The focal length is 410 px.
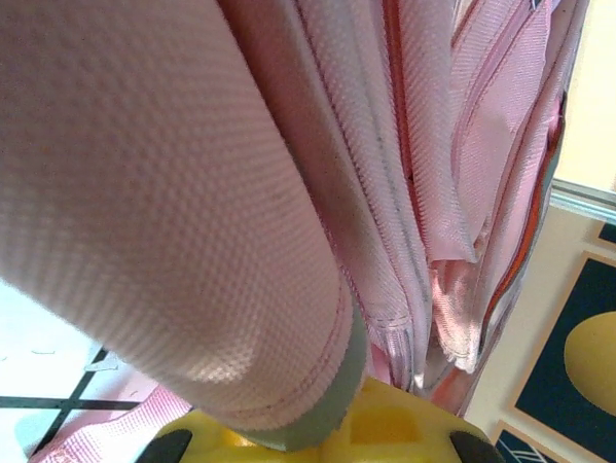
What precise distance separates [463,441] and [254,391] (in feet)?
0.105

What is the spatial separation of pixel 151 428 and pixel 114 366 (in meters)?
0.039

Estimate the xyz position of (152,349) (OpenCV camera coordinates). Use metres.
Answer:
(-0.017, 0.013, 0.045)

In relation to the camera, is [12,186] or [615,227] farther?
[615,227]

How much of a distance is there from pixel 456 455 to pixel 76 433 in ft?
0.478

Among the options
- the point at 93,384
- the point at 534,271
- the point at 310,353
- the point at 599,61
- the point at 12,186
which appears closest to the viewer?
the point at 12,186

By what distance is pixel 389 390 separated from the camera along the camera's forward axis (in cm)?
7.5

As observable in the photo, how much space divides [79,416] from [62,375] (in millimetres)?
23

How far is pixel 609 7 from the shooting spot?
463mm

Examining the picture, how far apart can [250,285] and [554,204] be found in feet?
3.026

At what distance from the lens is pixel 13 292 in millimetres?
112

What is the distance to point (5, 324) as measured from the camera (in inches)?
4.47

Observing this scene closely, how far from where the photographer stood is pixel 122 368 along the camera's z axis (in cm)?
15.4

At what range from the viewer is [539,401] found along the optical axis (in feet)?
2.332

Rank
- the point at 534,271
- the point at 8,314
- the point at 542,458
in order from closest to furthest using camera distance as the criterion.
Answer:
1. the point at 8,314
2. the point at 542,458
3. the point at 534,271

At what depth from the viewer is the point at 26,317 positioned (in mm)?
117

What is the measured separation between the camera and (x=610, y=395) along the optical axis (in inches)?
26.84

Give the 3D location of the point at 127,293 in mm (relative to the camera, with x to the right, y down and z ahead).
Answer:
(-18, 6, 40)

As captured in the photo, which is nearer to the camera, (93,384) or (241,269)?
(241,269)

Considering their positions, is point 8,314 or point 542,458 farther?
point 542,458

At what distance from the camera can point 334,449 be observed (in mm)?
58

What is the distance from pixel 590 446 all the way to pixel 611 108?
533 mm

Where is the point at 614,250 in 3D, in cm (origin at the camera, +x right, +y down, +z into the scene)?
(56.6, 3.5, 75.5)
